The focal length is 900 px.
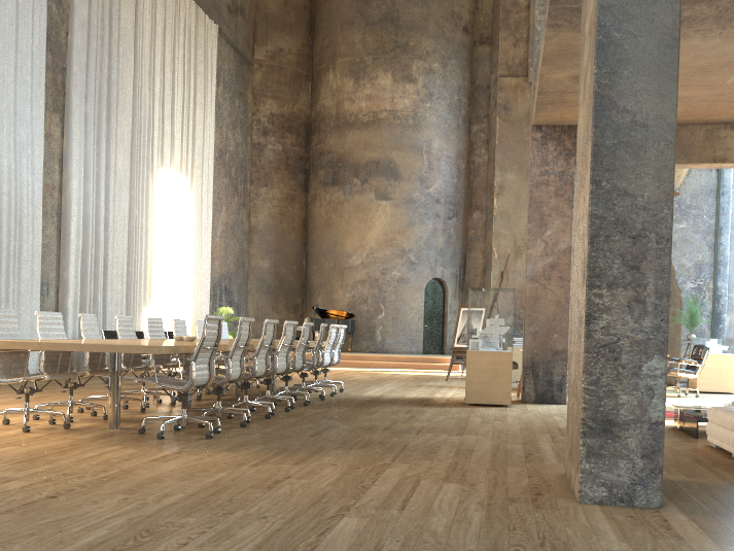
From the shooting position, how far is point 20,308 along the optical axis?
46.7 feet

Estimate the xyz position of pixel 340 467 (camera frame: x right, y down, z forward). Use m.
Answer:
(-0.18, 1.29, 6.01)

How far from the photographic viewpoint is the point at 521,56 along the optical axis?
1996 cm

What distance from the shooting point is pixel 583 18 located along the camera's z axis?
6.07 metres

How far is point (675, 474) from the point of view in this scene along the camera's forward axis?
6157mm

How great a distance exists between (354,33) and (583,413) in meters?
23.7

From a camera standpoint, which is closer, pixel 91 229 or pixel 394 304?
pixel 91 229

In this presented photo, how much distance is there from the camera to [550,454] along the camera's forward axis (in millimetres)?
6999

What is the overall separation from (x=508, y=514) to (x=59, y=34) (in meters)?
13.9

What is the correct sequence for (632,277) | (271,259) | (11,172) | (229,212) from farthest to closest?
1. (271,259)
2. (229,212)
3. (11,172)
4. (632,277)

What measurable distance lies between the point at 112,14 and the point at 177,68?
3352mm

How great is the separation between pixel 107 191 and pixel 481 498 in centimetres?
1384

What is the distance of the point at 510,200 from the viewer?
776 inches

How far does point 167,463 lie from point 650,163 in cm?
352

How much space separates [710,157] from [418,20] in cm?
1609

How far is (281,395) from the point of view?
34.0ft

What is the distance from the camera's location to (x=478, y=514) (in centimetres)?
453

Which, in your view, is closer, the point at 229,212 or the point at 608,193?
the point at 608,193

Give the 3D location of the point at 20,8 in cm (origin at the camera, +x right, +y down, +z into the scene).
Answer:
(-532, -406, 1424)

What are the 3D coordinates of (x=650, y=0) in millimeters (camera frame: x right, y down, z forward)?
(1530, -1476, 5068)

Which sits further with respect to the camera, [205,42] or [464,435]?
[205,42]

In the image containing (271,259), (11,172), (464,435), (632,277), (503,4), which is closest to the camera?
(632,277)

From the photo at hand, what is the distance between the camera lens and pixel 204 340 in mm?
7335
